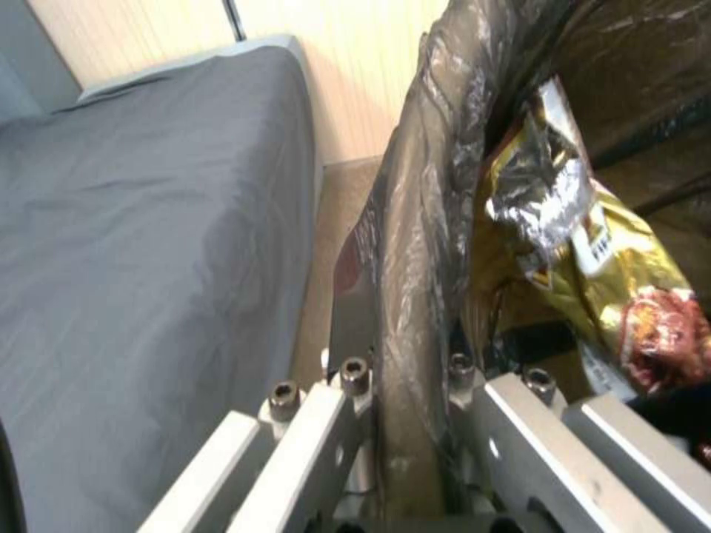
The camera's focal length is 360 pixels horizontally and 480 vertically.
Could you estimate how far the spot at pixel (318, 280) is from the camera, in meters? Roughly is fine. Roughly 0.75 m.
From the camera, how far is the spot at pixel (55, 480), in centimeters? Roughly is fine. Roughly 27 cm.
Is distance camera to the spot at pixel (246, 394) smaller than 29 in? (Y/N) Y.
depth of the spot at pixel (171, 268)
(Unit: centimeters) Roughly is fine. Roughly 38 cm.
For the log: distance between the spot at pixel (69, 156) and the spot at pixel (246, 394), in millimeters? Roughly 500 mm.
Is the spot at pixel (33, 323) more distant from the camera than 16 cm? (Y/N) Y.
